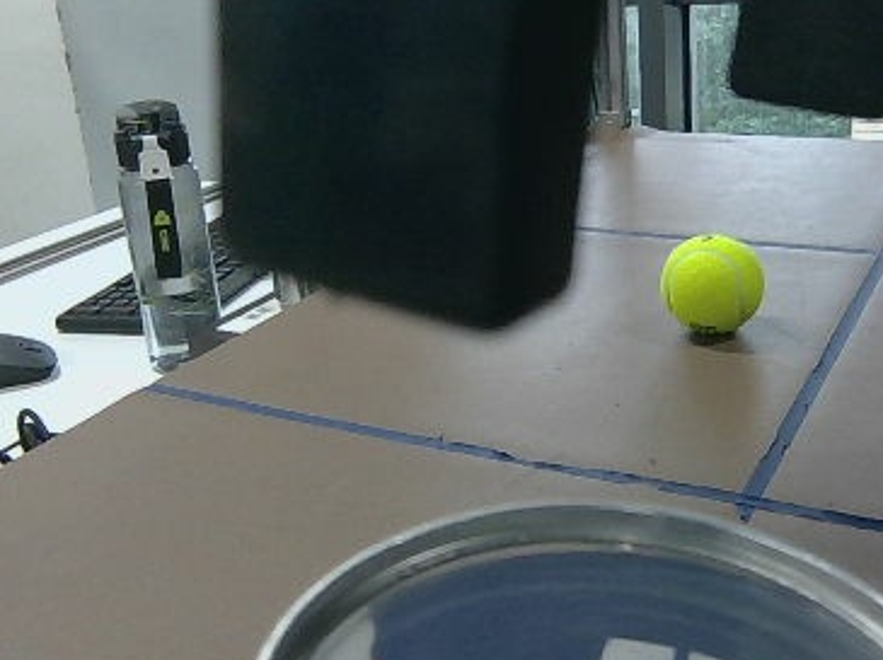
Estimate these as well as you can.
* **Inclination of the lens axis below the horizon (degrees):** 21
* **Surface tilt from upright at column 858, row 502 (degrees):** 90
